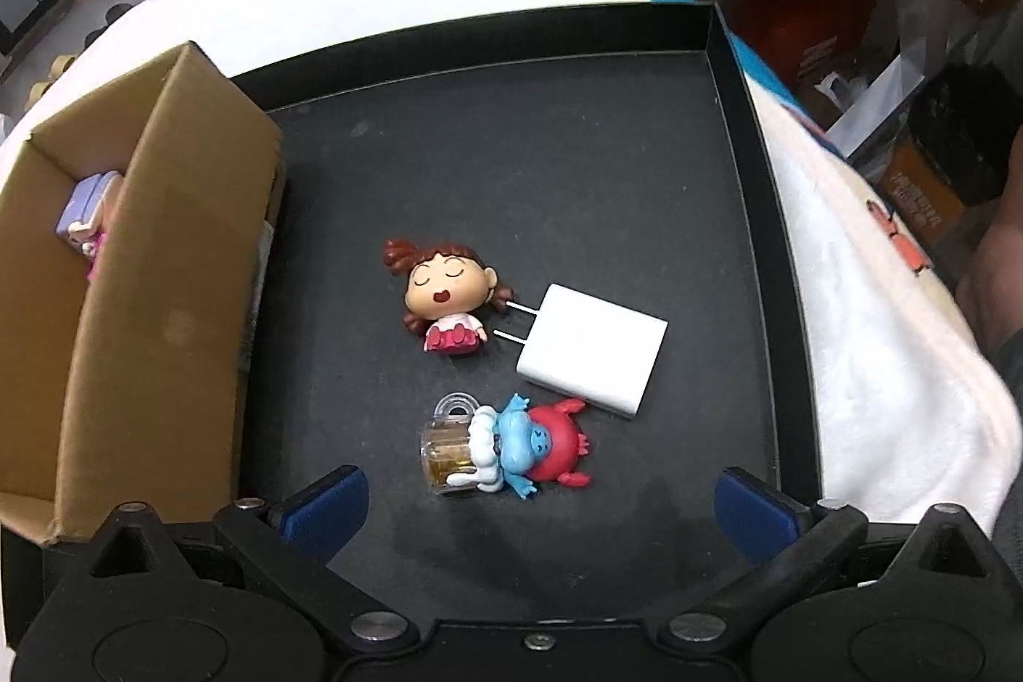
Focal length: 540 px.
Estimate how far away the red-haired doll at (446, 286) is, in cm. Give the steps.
True span ≈ 4.1 cm
Opposite edges: (441, 352), (450, 243)
Span in pixels = √((450 − 441)² + (352 − 243)²) = 109 px
Depth = focal length × true span / span in pixels = 540 × 4.1 / 109 = 20.3 cm
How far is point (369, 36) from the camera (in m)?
0.237
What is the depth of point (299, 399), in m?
0.220
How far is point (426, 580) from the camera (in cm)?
19.3
